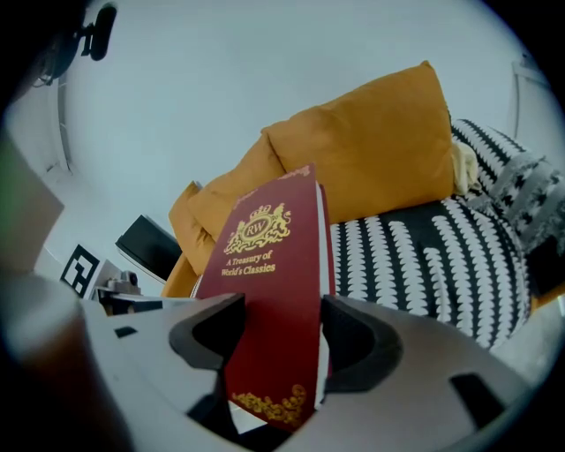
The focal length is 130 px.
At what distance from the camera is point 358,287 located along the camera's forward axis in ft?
0.90

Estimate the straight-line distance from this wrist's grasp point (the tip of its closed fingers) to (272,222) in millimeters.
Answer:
61

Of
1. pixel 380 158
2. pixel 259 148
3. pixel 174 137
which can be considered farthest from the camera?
pixel 174 137

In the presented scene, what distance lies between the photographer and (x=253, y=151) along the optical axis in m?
0.36

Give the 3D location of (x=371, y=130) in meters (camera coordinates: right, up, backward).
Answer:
(0.196, 0.220, -0.226)

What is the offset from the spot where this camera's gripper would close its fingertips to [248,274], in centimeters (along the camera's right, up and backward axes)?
(-2.4, 1.3, -0.5)

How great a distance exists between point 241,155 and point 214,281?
1.751 feet

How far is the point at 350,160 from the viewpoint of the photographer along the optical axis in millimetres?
284

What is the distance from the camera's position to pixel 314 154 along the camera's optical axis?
0.31 meters

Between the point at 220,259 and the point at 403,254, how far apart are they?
0.38 metres

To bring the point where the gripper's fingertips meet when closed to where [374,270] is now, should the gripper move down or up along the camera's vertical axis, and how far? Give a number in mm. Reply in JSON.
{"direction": "down", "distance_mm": 49}

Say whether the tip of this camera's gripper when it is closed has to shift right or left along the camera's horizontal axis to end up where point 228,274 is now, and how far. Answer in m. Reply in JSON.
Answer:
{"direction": "left", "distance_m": 0.048}

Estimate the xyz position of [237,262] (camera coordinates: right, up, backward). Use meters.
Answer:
(-0.045, -0.033, -0.123)

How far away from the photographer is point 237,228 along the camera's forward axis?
0.477ft

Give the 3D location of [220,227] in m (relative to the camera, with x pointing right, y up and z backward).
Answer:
(-0.273, 0.004, -0.542)

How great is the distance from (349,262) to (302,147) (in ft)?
1.07

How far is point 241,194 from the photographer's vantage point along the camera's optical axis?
0.41 metres

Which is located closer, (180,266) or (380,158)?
(380,158)

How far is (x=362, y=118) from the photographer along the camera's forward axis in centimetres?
21.9

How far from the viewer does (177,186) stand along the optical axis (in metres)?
0.68

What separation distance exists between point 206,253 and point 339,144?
74.8cm

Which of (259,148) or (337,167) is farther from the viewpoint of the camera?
(259,148)

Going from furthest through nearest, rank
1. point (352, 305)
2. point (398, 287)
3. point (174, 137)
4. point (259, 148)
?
point (174, 137) > point (259, 148) > point (398, 287) > point (352, 305)

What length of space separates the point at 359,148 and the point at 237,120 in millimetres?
432

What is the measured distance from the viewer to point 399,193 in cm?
28.7

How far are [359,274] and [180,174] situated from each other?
3.044 feet

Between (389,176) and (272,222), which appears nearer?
(272,222)
